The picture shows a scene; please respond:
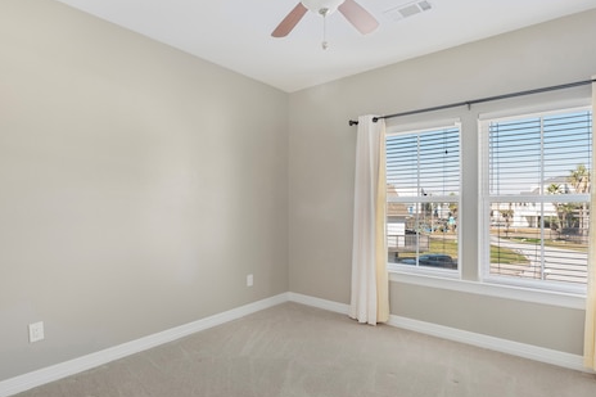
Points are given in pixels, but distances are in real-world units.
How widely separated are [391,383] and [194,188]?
244 centimetres

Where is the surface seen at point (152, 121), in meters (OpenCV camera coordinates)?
(-1.30, -0.68, 3.14)

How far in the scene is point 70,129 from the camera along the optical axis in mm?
2606

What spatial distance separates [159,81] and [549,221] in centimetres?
355

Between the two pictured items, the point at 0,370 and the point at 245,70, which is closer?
the point at 0,370

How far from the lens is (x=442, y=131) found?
346 cm

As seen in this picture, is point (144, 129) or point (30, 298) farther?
point (144, 129)

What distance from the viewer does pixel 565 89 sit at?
9.13 feet

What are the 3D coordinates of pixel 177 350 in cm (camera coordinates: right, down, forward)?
(-104, 131, 295)

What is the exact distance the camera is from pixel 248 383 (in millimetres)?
2397

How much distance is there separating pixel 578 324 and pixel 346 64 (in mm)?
3063

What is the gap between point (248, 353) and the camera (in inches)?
113

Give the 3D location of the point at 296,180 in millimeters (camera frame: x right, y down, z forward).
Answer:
(-29, -220, 4477)

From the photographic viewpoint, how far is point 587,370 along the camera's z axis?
101 inches

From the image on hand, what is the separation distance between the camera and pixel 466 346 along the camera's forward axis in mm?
3070

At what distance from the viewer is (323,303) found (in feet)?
13.6

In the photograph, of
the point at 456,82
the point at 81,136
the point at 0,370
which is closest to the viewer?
the point at 0,370

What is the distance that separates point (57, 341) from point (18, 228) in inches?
33.8

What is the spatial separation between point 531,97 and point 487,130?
0.40m

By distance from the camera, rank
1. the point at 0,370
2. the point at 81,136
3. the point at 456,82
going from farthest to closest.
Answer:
the point at 456,82 > the point at 81,136 > the point at 0,370

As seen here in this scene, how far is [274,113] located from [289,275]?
206 centimetres

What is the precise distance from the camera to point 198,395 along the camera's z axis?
2.24 meters

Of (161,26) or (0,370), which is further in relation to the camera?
(161,26)
